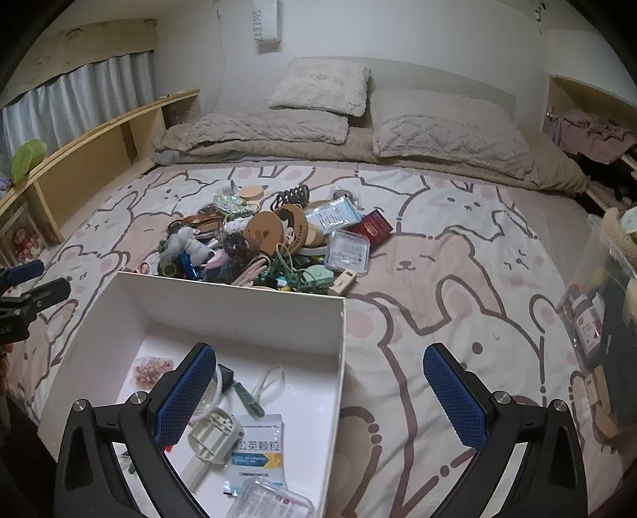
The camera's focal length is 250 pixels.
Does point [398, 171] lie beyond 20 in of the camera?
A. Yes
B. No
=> A.
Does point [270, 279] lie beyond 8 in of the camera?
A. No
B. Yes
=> B.
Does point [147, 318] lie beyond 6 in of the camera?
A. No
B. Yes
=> B.
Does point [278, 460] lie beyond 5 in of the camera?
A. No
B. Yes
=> B.
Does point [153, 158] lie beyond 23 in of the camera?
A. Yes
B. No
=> A.
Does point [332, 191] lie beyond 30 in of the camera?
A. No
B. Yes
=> A.
